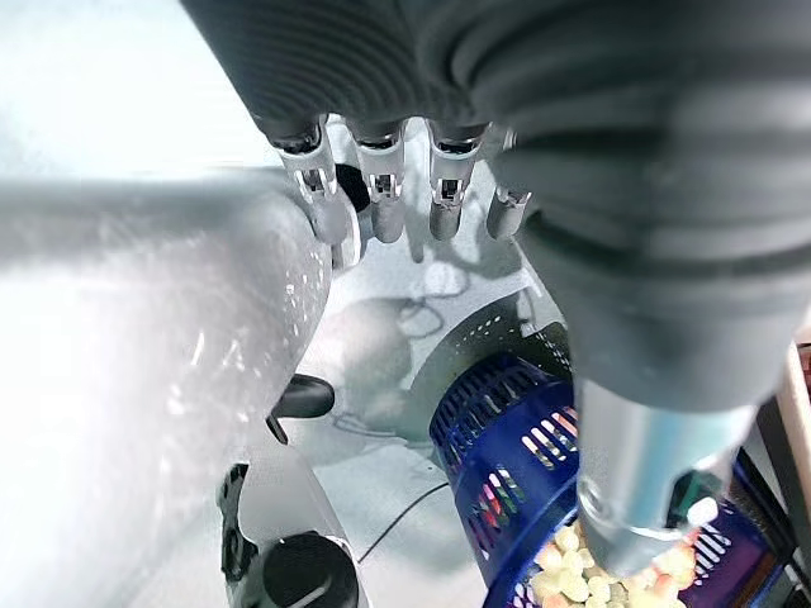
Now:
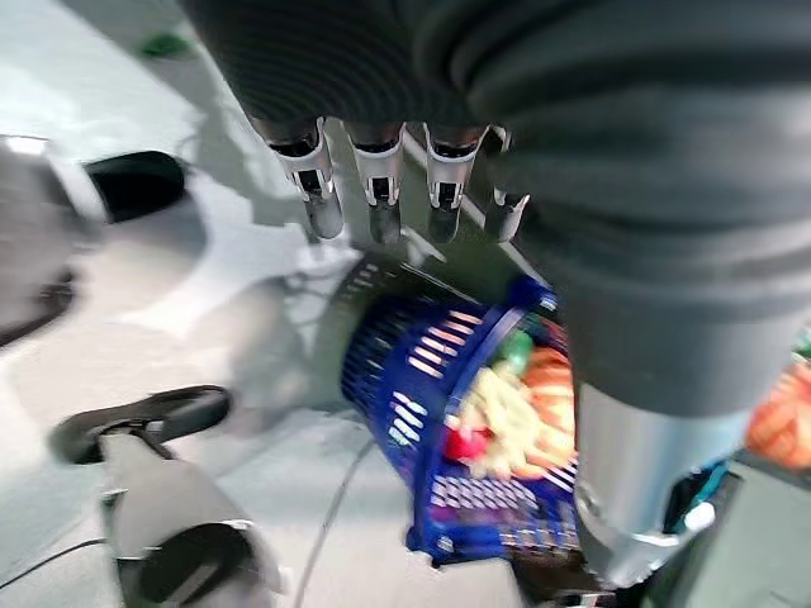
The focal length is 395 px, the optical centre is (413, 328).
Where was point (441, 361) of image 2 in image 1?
[558, 453]
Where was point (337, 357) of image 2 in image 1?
[436, 392]
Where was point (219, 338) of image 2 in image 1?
[343, 344]
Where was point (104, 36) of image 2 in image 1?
hidden
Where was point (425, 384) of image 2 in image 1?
[532, 469]
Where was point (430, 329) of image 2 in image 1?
[550, 412]
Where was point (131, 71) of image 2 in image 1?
hidden
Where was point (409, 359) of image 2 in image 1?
[519, 430]
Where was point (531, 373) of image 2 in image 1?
hidden
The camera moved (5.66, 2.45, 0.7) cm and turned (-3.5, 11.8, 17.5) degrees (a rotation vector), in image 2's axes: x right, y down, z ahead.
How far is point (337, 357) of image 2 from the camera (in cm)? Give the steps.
Same point in image 1: (436, 392)
Lens distortion: small
With the camera's turn undone = (436, 392) rotated by (3.5, -11.8, -17.5) degrees = (370, 371)
Parallax in x = 370 − 337 = 33 px
Pixels from centre = 370 − 413 = -43 px
Depth = (focal length × move right − pixels from centre × move ahead) / parallax = (395 × 5.66 − (-43) × 0.7) / 33 = (2235.7 − (-30.1)) / 33 = 2265.8 / 33 = 68.7 cm
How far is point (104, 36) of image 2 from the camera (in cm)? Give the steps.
Same point in image 1: hidden, so can't triangulate
Depth by eye ≈ 43.7 cm
